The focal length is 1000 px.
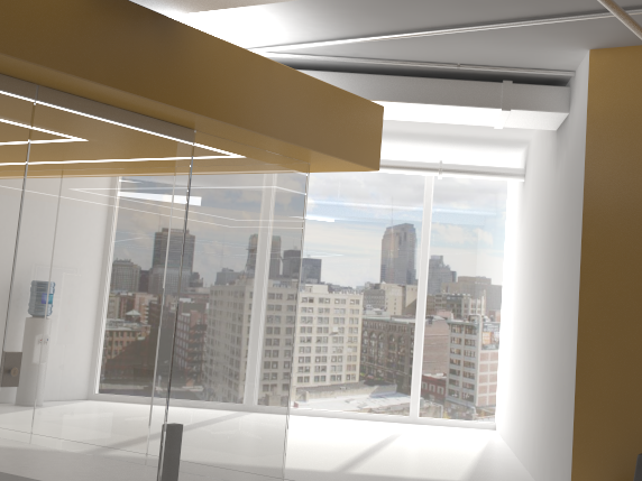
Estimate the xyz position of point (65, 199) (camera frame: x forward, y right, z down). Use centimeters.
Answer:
(775, -194, -32)

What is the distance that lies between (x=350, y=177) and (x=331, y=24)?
840 cm

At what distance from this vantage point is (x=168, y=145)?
8629 mm

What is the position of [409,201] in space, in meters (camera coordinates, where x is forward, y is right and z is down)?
(17.65, 1.57, -0.70)

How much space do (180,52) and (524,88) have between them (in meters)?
4.31

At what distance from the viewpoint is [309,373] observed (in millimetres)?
17566

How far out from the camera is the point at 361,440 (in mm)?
14574

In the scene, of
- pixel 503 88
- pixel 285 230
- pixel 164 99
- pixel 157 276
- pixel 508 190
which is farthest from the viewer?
pixel 508 190

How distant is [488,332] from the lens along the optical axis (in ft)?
56.9

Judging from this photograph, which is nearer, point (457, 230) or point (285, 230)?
point (285, 230)

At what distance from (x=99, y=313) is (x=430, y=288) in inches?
398

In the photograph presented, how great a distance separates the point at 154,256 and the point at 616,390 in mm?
4316

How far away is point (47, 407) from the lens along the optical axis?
7680mm

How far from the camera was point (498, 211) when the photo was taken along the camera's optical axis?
17.5 metres

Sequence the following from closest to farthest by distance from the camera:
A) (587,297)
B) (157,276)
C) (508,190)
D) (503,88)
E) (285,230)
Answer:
(157,276) < (587,297) < (285,230) < (503,88) < (508,190)

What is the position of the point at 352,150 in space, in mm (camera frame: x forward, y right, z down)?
(10040, 325, -910)

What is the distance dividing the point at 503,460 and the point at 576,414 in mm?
4311

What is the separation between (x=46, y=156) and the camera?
7590 millimetres

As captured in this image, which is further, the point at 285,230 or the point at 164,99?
the point at 285,230

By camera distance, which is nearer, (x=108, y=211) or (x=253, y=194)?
(x=108, y=211)

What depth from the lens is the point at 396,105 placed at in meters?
11.0

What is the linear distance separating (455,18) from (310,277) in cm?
929

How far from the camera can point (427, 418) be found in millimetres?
17306
